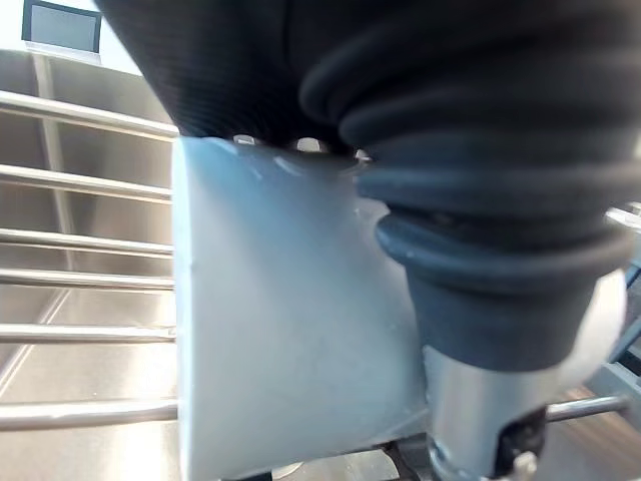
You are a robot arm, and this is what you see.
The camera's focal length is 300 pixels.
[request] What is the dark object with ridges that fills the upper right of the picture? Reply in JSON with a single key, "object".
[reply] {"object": "black ribbed sleeve, probably part of the gripper"}
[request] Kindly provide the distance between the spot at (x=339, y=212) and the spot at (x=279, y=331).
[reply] Around 3.3 cm, point to point.
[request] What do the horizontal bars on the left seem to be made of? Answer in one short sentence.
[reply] They seem to be made of shiny metal.
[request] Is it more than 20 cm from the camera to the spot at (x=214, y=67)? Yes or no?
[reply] No.
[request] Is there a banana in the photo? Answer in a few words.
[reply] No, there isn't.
